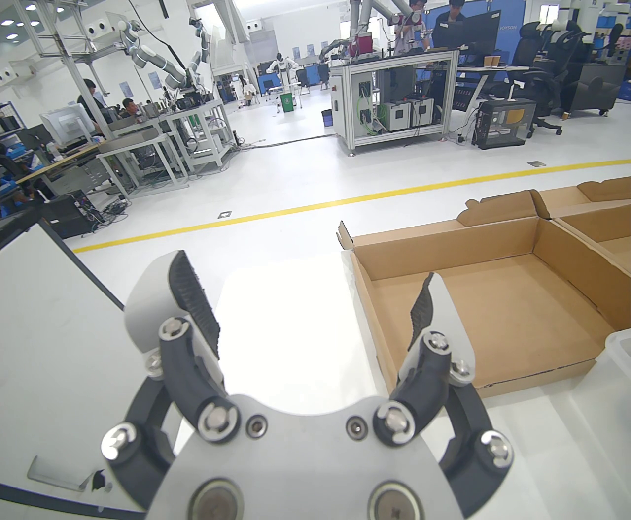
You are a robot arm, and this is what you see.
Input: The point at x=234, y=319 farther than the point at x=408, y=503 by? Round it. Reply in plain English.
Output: The point at x=234, y=319 is farther from the camera than the point at x=408, y=503 by 35cm.
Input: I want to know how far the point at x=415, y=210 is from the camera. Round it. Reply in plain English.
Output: Along the camera's viewing axis, the point at x=415, y=210 is 178cm out.
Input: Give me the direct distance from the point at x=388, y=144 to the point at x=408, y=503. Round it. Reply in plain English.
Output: The straight-line distance between the point at x=388, y=144 and the point at x=408, y=503 is 339cm.
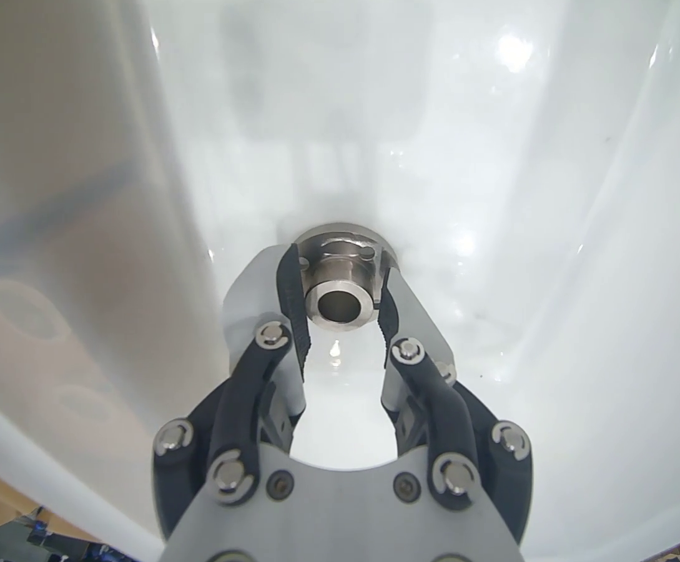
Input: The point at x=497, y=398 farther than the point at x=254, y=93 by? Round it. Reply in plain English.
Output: The point at x=497, y=398 is farther from the camera than the point at x=254, y=93 by 10cm.
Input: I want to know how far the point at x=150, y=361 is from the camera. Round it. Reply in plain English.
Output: Along the camera's viewing axis, the point at x=150, y=361 is 12cm out.
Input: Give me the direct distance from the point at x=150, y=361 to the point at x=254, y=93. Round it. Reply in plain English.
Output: The straight-line distance between the point at x=150, y=361 and the point at x=254, y=93 is 11cm.
